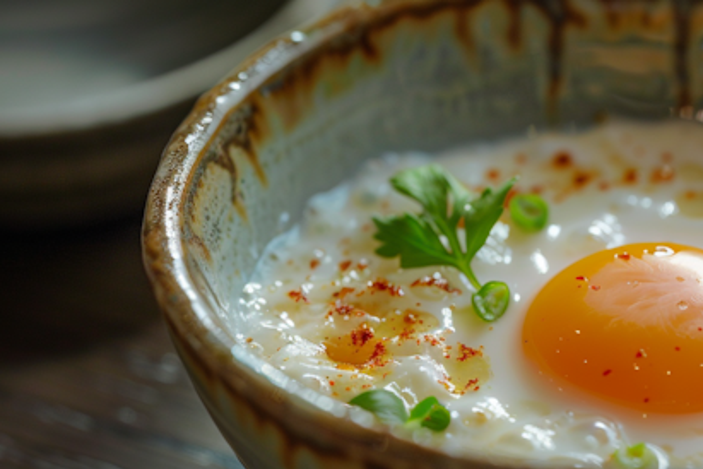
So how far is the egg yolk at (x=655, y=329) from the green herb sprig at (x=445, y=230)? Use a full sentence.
Measured in 3D, the distance from the egg yolk at (x=655, y=329) to the green herb sprig at (x=445, y=230) is 3.9 cm.
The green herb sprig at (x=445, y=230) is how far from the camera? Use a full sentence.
From where the picture was taken, the green herb sprig at (x=445, y=230) is about 23.6 cm away.
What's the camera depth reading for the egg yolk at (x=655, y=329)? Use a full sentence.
The z-distance from the camera to the egg yolk at (x=655, y=329) is 21.9 cm.
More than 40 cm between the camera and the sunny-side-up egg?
no
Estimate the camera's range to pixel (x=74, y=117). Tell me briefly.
Along the camera's viewing axis, pixel (x=74, y=117) is 27.0 cm out.
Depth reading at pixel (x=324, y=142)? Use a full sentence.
Seen from the camera, pixel (x=324, y=142) lies at a depth of 24.9 cm.
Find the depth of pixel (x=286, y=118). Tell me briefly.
The image puts pixel (x=286, y=118) at a depth of 23.8 cm.
